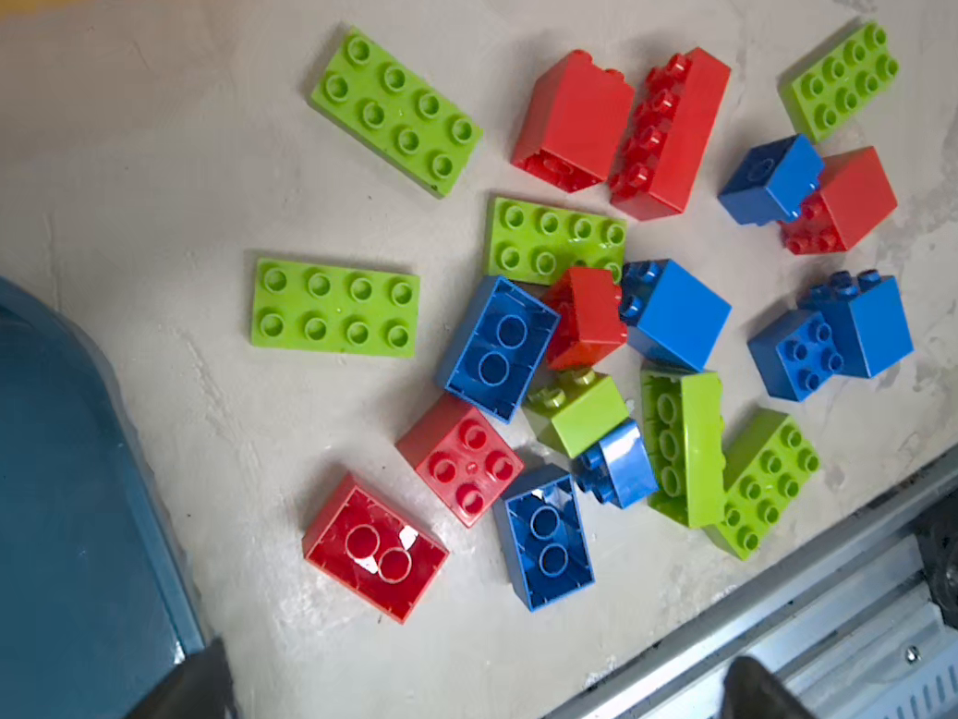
To grasp the green brick at (370, 93), the gripper must open about 3.2 centimetres.
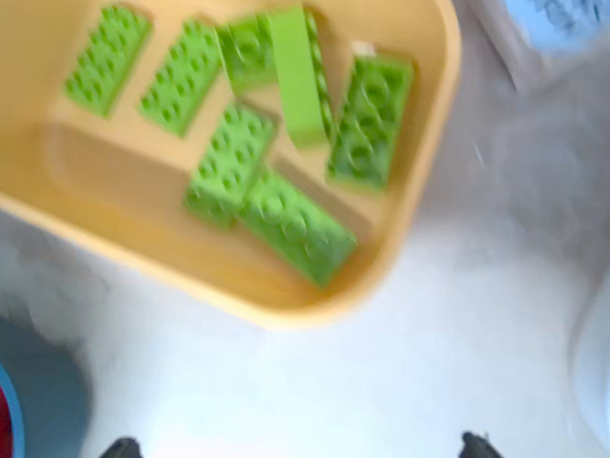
To grasp the lime green rectangular plastic brick at (283, 217), the gripper must open about 3.3 centimetres.
